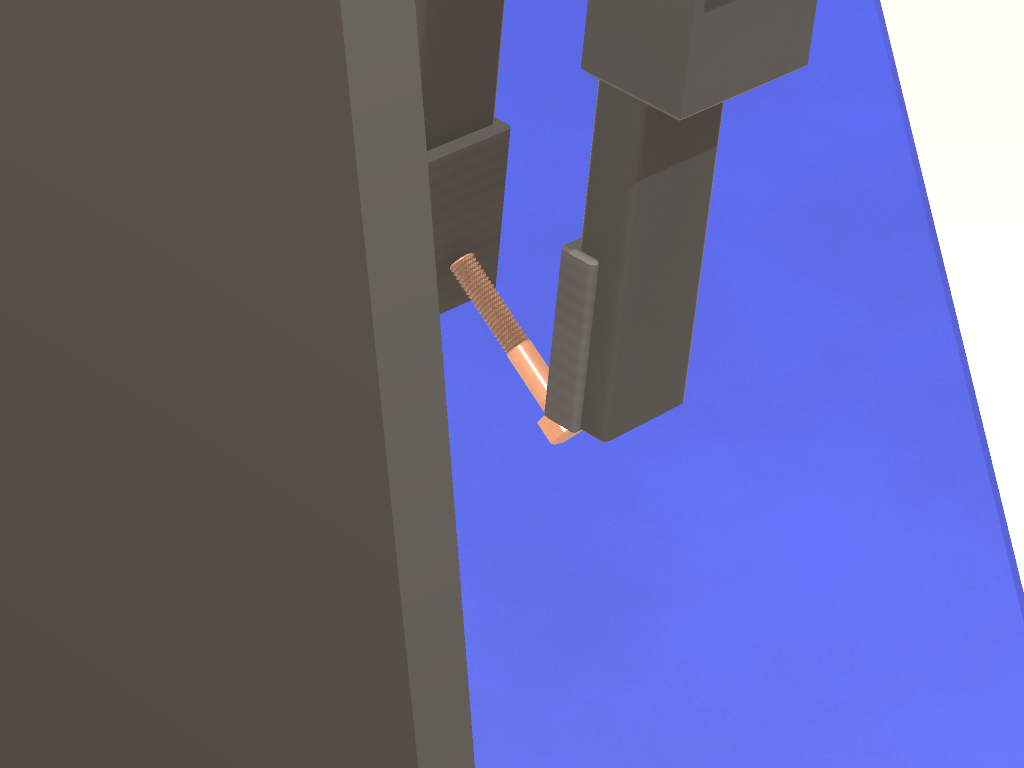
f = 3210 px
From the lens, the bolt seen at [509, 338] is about 21.7 inches away.
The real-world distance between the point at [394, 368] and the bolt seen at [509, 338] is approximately 9.8 inches.
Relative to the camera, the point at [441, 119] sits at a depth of 21.3 inches.
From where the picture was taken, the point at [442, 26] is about 20.9 inches away.
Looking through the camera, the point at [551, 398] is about 21.0 inches away.
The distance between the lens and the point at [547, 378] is 21.6 inches.
